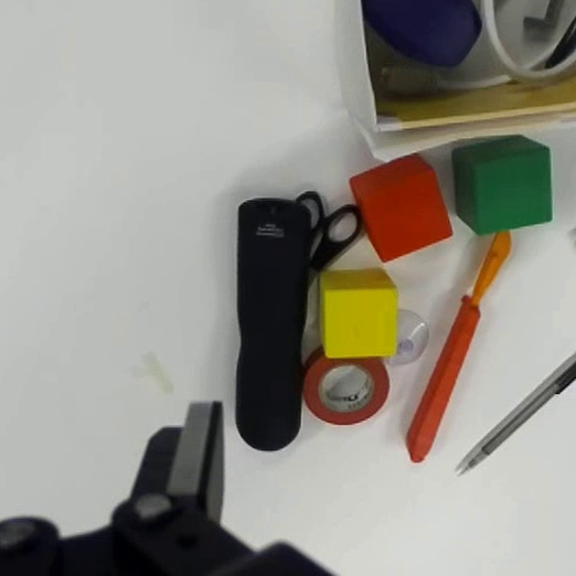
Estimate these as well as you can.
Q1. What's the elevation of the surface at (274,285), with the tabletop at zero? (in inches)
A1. It's 1.1 inches up.

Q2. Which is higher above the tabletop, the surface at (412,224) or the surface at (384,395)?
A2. The surface at (412,224) is higher.

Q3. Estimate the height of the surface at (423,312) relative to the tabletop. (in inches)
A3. Its height is 0.0 inches.

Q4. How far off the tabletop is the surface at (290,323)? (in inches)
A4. It's 1.0 inches up.

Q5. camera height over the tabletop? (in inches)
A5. The camera is at 20.4 inches.

